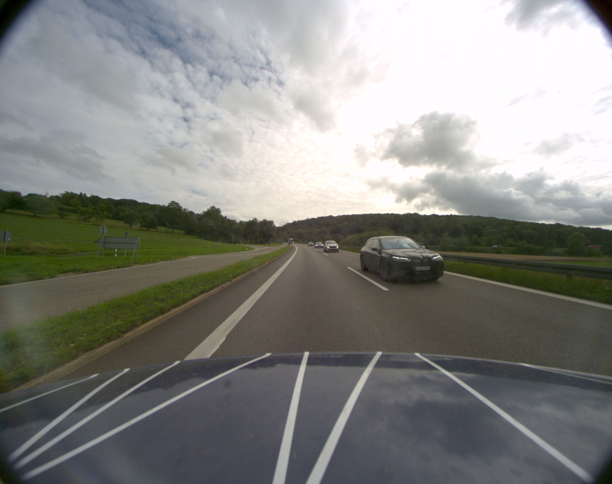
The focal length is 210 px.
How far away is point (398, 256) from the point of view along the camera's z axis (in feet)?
32.0

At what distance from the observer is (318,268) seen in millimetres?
13542

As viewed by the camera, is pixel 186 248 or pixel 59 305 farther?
pixel 186 248

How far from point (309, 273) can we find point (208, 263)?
10.0 m

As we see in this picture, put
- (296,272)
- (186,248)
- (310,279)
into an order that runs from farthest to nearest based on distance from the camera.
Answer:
1. (186,248)
2. (296,272)
3. (310,279)

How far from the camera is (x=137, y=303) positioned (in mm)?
5107

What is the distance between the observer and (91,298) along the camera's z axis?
267 inches

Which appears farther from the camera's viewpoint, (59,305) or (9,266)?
(9,266)

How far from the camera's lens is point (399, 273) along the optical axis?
10357 millimetres

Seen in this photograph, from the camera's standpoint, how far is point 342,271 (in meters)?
11.7

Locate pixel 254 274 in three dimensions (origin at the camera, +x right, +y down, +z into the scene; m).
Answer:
(-2.83, 1.61, 11.49)

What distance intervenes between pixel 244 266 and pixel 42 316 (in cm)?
794

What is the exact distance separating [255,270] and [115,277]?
6916mm

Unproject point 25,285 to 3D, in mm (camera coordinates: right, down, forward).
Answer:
(-11835, 1701, 9015)

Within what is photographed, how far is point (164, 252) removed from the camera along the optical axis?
28.4 m

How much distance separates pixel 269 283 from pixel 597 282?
943 cm

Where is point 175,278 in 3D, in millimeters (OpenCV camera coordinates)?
(-6448, 1641, 10485)

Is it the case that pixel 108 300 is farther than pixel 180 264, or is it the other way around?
pixel 180 264

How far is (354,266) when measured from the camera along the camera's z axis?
13.5m

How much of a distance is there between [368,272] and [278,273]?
4663 mm

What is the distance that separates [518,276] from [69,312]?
13.1 m

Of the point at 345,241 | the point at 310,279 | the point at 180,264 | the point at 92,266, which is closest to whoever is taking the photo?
the point at 310,279

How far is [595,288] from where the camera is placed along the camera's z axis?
214 inches
